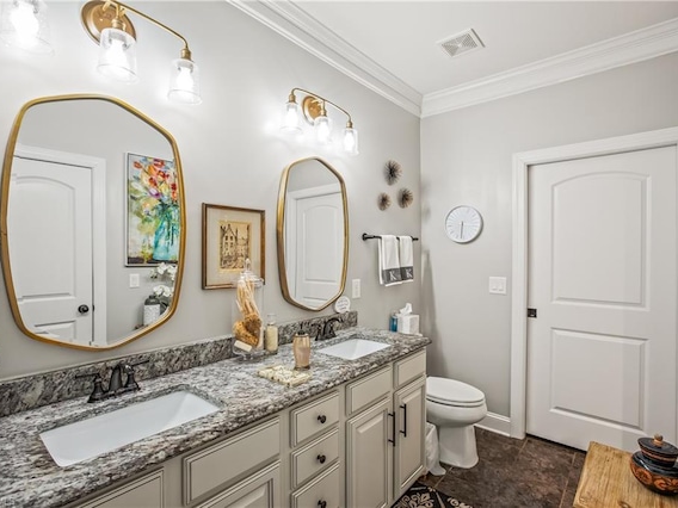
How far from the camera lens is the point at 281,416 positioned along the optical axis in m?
1.30

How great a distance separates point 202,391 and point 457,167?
8.26ft

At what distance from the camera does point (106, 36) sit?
129cm

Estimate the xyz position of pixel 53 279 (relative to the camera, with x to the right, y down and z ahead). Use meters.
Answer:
(-0.94, 0.08, 1.26)

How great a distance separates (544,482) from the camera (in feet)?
7.31

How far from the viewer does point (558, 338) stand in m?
2.66

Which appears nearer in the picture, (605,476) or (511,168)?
(605,476)

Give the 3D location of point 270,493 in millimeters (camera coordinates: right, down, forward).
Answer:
(-227, 793, 1258)

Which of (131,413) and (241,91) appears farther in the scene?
(241,91)

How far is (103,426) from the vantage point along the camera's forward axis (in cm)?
119

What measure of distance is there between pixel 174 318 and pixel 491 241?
2286mm

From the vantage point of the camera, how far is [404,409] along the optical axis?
6.46ft

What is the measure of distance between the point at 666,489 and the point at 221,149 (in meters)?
2.08

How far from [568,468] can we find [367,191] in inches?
87.0

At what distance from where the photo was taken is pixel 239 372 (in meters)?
1.53

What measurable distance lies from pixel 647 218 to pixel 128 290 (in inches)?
114

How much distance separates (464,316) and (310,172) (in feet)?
5.66

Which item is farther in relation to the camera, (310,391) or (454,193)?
(454,193)

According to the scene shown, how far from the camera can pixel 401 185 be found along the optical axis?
9.77 ft

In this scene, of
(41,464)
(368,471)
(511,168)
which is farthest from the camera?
(511,168)

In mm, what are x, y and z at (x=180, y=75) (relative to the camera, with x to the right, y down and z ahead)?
(-618, -698, 1493)

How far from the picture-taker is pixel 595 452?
4.81ft

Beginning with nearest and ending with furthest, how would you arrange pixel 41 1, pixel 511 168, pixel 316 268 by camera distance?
pixel 41 1 → pixel 316 268 → pixel 511 168
